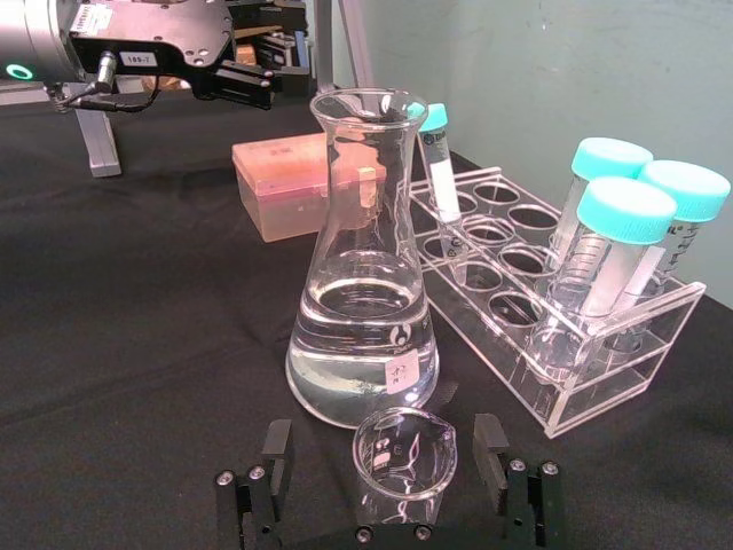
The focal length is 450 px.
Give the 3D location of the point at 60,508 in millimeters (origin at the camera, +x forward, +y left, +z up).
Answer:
(193, 132, -100)

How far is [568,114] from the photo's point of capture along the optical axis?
0.793 m

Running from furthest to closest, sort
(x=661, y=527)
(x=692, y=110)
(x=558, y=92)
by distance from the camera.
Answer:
(x=558, y=92) > (x=692, y=110) > (x=661, y=527)

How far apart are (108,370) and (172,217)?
0.575 ft

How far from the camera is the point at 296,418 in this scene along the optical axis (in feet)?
0.764

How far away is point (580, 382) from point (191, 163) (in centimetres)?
43.2

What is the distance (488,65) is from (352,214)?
35.13 inches

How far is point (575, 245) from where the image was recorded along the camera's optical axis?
0.649ft

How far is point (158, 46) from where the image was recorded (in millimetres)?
281

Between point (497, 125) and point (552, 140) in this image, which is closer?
point (552, 140)

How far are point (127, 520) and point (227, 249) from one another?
0.209 m

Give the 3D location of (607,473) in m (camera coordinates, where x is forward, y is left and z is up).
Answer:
(0.215, -0.117, -0.095)

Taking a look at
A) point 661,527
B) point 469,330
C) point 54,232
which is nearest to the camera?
point 661,527

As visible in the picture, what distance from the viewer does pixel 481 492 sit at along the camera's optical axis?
0.207 m

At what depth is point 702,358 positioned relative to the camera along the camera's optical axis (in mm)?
276

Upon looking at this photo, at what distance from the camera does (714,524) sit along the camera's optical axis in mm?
198

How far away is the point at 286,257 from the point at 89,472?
0.628ft

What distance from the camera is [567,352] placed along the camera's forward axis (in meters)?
0.214

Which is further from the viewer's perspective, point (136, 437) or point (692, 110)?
point (692, 110)

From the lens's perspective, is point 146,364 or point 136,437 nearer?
point 136,437

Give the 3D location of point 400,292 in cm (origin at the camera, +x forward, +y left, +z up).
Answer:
(20.3, -1.6, -0.7)

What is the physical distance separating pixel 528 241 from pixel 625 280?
0.085 metres

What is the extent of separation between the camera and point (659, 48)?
635mm
